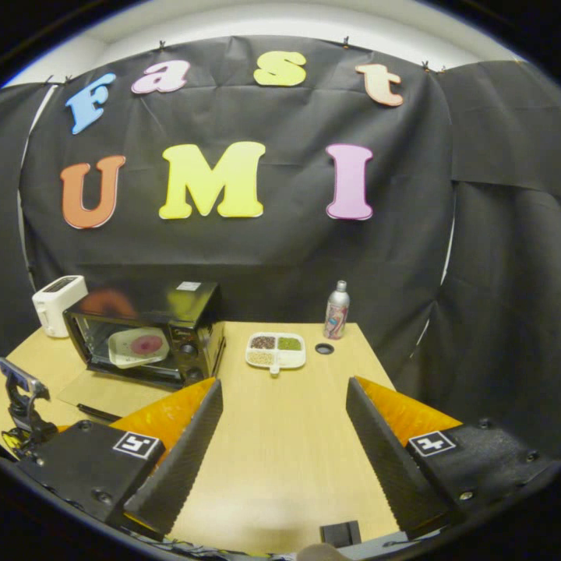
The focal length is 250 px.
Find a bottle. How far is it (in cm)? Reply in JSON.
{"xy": [338, 301], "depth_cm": 68.0}
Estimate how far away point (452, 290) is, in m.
0.795
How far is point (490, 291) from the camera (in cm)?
60.1
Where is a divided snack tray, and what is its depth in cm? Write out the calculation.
Pixel: (276, 349)
Edge pixels: (245, 353), (305, 353)
Size in the image = 305 - 245 = 60 px
Actual size ≈ 15.5 cm
Depth = focal length * actual size / size in the image = 250 * 15.5 / 60 = 64.6 cm
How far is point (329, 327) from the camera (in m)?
0.709
